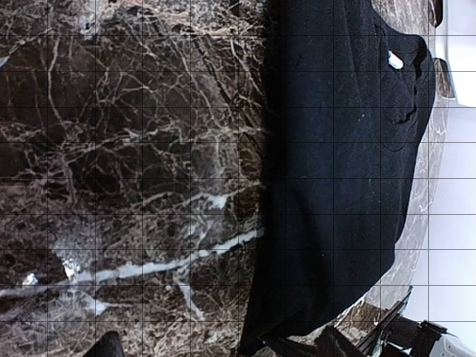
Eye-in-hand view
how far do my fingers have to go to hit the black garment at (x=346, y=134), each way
The fingertips need to go 7.7 cm right, 3.3 cm up and 11.8 cm forward.
